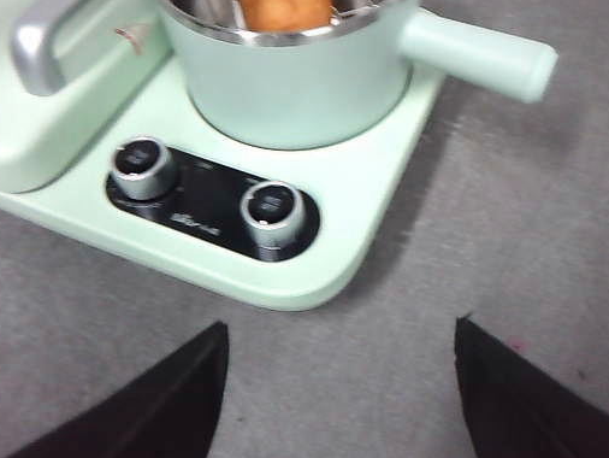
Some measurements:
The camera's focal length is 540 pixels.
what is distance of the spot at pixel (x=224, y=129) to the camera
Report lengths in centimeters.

Roughly 34.7 centimetres from the viewpoint.

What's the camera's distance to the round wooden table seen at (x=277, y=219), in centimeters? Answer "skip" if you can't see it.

skip

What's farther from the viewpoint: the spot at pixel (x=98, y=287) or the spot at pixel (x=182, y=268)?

The spot at pixel (x=98, y=287), I'd say.

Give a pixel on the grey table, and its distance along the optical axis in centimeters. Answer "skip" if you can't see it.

(x=569, y=234), 35.1 centimetres

